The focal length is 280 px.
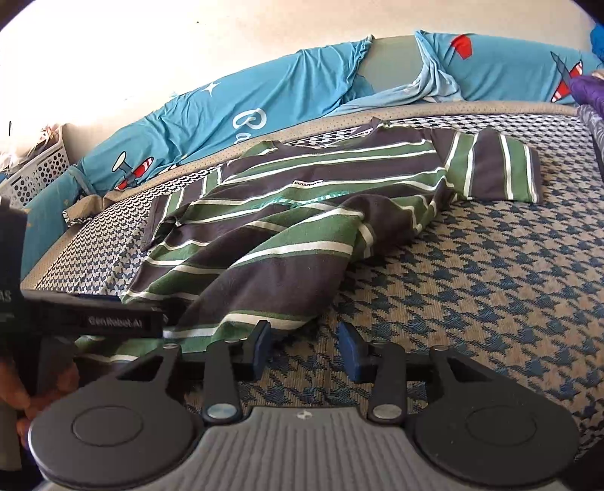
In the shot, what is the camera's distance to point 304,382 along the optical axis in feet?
0.544

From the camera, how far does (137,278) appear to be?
0.305m

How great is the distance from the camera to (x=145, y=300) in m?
0.230

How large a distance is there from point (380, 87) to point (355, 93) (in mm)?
53

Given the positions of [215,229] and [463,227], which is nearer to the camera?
[463,227]

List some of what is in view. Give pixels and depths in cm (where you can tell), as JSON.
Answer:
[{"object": "white laundry basket", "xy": [34, 178]}, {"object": "hem", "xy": [234, 325], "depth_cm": 18.5}]

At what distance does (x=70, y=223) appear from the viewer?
1.853 ft

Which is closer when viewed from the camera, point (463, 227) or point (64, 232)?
point (463, 227)

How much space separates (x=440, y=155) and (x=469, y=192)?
0.096 meters

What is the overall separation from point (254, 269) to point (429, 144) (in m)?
0.299

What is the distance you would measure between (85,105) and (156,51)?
330 mm

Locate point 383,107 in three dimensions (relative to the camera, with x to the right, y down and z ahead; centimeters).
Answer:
(15.3, -29.6, 46.4)

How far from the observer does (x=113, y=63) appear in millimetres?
513

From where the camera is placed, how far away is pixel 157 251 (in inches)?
13.18

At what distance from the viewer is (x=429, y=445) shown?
4.4 centimetres

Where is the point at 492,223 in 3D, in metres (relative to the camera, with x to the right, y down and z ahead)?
(0.177, -0.036, 0.219)

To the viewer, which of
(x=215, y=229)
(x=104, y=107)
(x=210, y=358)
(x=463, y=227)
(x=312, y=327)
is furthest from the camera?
(x=104, y=107)

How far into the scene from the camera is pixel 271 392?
0.546ft
